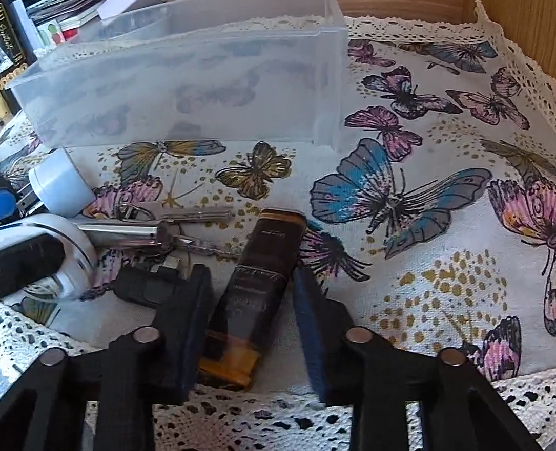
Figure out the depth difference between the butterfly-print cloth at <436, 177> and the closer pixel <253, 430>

Around 2.7 in, I think.

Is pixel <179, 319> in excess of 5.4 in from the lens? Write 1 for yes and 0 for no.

0

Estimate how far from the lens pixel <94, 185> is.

Approximately 7.3 in.

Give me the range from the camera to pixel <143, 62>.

It's about 6.0 in away.

